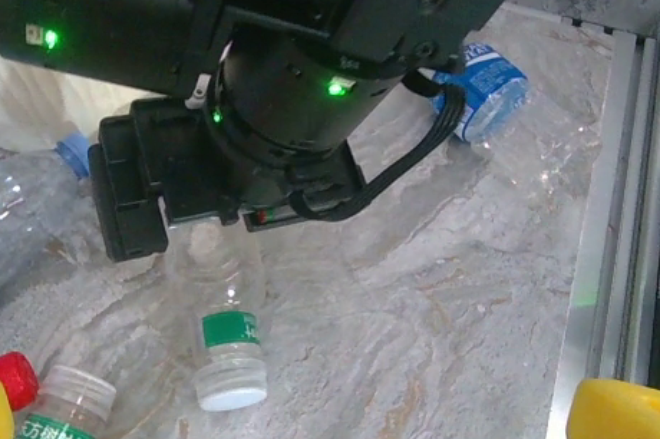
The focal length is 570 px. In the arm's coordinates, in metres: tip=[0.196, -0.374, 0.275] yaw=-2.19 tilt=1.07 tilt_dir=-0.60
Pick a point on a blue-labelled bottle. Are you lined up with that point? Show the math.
Blue-labelled bottle: pixel (481, 92)
Where the gripper would land, going straight down: below the picture
Gap right in the picture ≈ 0.132 m
Gap up in the picture ≈ 0.272 m
Picture right, in the arm's axes = (cos(yaw), sin(yaw)) = (cos(-2.19), sin(-2.19)) = (-0.580, -0.814)
Picture up, in the arm's axes = (-sin(yaw), cos(yaw)) = (0.814, -0.580)
Move = gap right * picture right + gap up * picture up = 0.132 * (-0.580, -0.814) + 0.272 * (0.814, -0.580) = (0.145, -0.265) m
Target = tip + move = (0.196, -0.374) + (0.145, -0.265) = (0.341, -0.639) m
Length of the move = sqrt(0.145^2 + (-0.265)^2) = 0.302 m
Lined up (within 0.02 m)? 0.302 >= 0.02, so no
